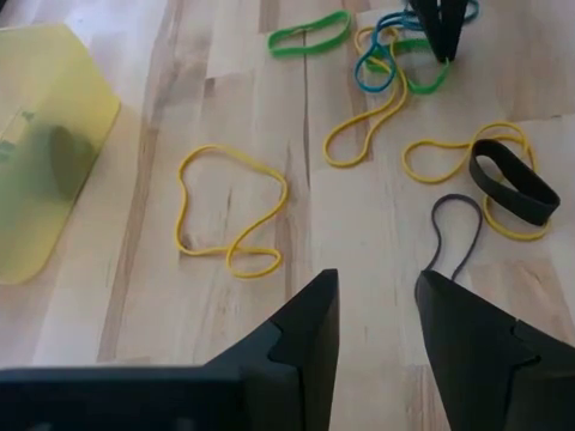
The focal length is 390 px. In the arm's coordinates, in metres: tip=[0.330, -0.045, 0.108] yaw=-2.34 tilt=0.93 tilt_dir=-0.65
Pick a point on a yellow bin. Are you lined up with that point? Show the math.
Yellow bin: pixel (38, 103)
Going straight down, the gripper lands at: (396, 366)
Error right in the image ~ -0.220 m
Error up in the image ~ 0.157 m
Image right, in the arm's axes = (cos(yaw), sin(yaw)) = (cos(-2.34), sin(-2.34)) = (-0.696, -0.718)
Image up, in the arm's axes = (-sin(yaw), cos(yaw)) = (0.718, -0.696)
Move = error right * image right + error up * image up = -0.220 * (-0.696, -0.718) + 0.157 * (0.718, -0.696) = (0.266, 0.049) m
New position = tip + move = (0.330, -0.045) + (0.266, 0.049) = (0.596, 0.004) m
Length of the move = sqrt(0.266**2 + 0.049**2) = 0.270 m
Lined up (within 0.02 m)? 0.270 >= 0.02, so no
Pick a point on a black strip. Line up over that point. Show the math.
Black strip: pixel (531, 201)
Going straight down, the gripper lands at: (396, 366)
Error right in the image ~ 0.076 m
Error up in the image ~ 0.075 m
Image right, in the arm's axes = (cos(yaw), sin(yaw)) = (cos(-2.34), sin(-2.34)) = (-0.696, -0.718)
Image up, in the arm's axes = (-sin(yaw), cos(yaw)) = (0.718, -0.696)
Move = error right * image right + error up * image up = 0.076 * (-0.696, -0.718) + 0.075 * (0.718, -0.696) = (0.001, -0.107) m
New position = tip + move = (0.330, -0.045) + (0.001, -0.107) = (0.331, -0.152) m
Length of the move = sqrt(0.001**2 + (-0.107)**2) = 0.107 m
Lined up already (within 0.02 m)? 0.107 >= 0.02, so no
